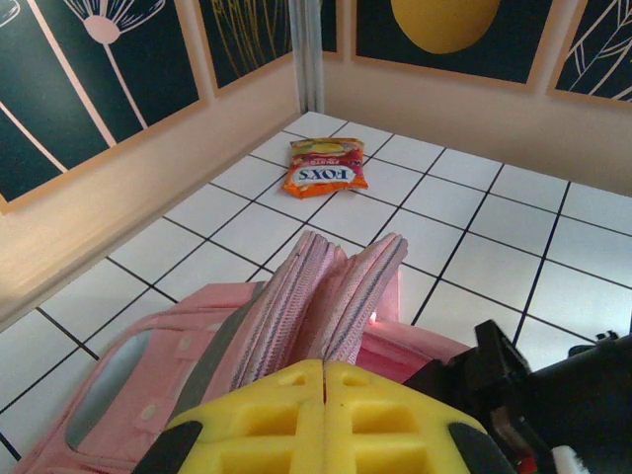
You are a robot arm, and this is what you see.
Input: Compute the depth of the spot at pixel (x=129, y=103) in camera coordinates. Answer in cm. Tell me briefly.
Output: Somewhere near 53.1 centimetres.
Input: Is the spot at pixel (x=561, y=65) more remote from the camera than the spot at pixel (x=378, y=125)?
Output: No.
Input: I need to know if the spot at pixel (x=168, y=275) is closer than 20 centimetres to the camera.
Output: No.
